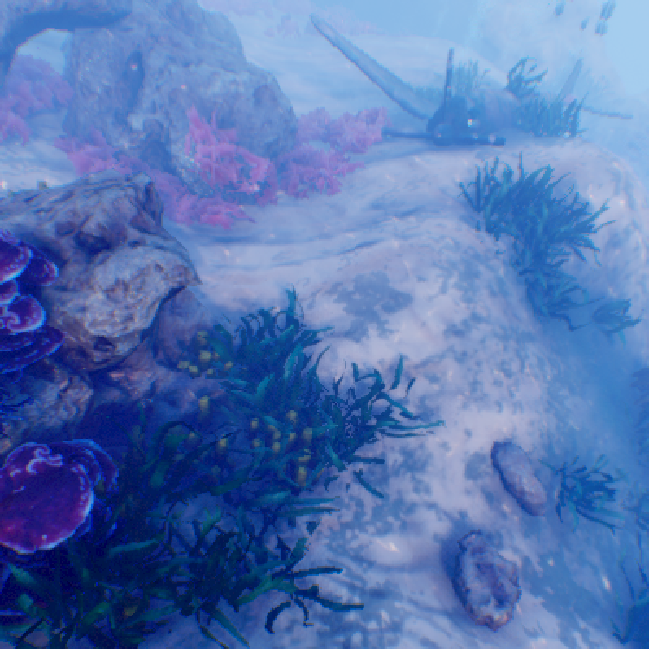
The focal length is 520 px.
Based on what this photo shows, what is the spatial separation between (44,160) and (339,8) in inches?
944

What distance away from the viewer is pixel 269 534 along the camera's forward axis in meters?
6.10

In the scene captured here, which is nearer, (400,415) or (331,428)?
(331,428)

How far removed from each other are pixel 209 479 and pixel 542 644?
4.92 m

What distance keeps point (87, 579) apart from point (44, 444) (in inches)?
65.0

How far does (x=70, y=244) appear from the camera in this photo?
6.10m

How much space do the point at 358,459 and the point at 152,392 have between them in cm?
303

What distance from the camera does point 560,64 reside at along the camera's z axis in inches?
1148

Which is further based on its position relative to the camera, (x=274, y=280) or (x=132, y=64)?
(x=132, y=64)

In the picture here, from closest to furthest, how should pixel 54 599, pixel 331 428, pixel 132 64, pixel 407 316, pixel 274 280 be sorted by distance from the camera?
pixel 54 599, pixel 331 428, pixel 407 316, pixel 274 280, pixel 132 64

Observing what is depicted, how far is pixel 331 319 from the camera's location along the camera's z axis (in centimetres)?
873

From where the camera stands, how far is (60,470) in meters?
4.56

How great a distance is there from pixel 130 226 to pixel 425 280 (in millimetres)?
5057

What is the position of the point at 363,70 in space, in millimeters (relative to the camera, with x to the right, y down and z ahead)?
(1201, -7255, 16382)

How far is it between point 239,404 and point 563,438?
5918 millimetres

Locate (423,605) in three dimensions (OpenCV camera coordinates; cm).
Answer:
(124, 349, 597)

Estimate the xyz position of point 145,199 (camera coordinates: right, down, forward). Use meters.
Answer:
(-2.18, -1.48, 6.80)

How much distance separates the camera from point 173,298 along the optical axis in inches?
304

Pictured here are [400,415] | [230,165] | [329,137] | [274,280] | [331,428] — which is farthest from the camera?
[329,137]

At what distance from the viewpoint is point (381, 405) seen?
26.0 feet

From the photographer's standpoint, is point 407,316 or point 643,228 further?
point 643,228

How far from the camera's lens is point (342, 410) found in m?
7.88

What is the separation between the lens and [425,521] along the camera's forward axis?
7138 mm
